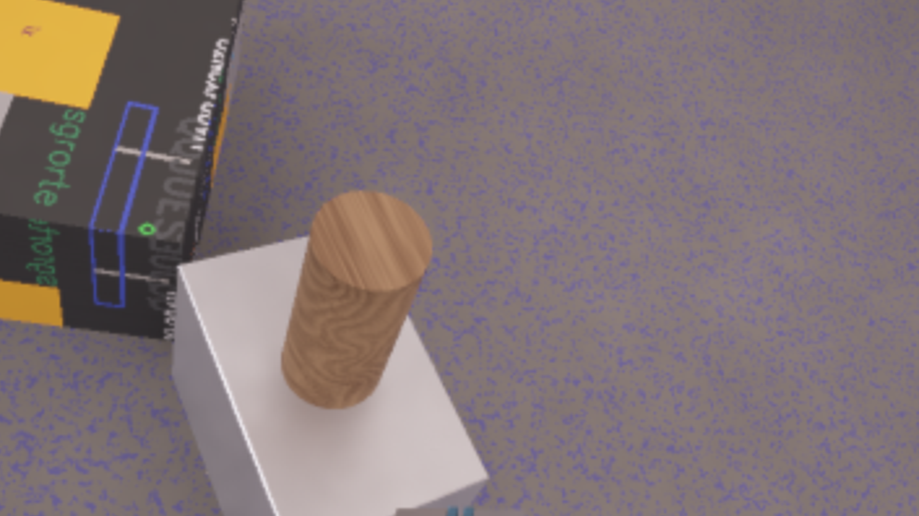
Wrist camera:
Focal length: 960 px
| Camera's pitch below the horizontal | 52° |
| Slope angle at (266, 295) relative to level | 0° |
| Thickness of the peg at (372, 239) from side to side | 3.2 cm |
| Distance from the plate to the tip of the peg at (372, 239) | 6.8 cm |
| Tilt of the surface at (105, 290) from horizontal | 90° |
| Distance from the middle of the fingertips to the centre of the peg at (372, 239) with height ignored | 9.6 cm |
